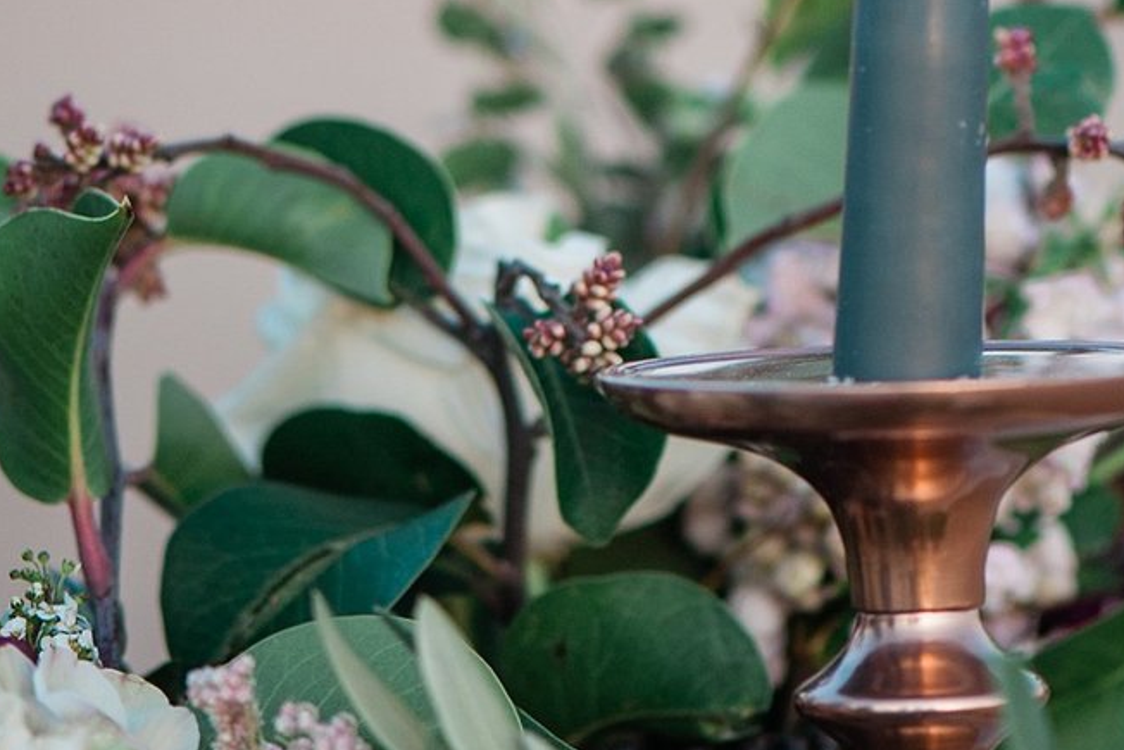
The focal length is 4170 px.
**Find the depth of the copper candlestick holder @ [916, 559]. I need it in cm.**
57.6cm.

**Between the point at [917, 330] and the white rose @ [450, 375], which is further from where the shot was taken?**
The white rose @ [450, 375].

**distance from camera to the point at [888, 490]? I need it in cm.**
56.9cm.

**What is the distance between the camera and the point at [897, 650]? I need it in cm.**
57.8cm.

**Next, the distance between the copper candlestick holder @ [916, 559] and the white rose @ [450, 375]. I need it in cm.**
22.5cm.

**Is the point at [204, 421] out past 35cm from the camera? (Y/N)**
Y.

